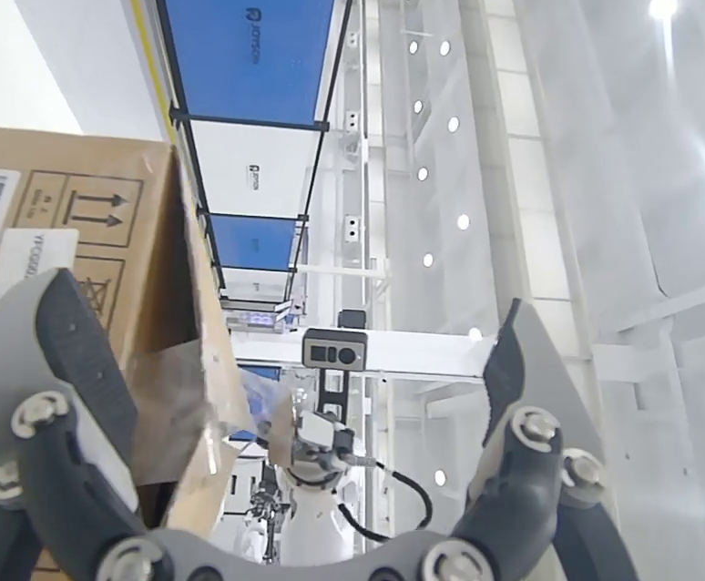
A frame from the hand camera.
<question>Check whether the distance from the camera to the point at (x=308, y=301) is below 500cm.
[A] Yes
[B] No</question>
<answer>B</answer>
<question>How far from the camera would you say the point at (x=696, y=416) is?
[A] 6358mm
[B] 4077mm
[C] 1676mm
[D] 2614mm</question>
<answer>B</answer>
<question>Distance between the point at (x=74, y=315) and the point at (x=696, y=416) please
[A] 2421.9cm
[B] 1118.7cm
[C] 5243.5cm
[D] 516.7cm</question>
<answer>D</answer>
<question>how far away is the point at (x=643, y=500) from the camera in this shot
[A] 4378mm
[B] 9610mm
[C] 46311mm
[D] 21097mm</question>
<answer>A</answer>
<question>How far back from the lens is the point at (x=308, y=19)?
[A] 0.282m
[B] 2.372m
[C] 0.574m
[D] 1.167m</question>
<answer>B</answer>
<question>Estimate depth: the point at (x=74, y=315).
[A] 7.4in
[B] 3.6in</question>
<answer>B</answer>
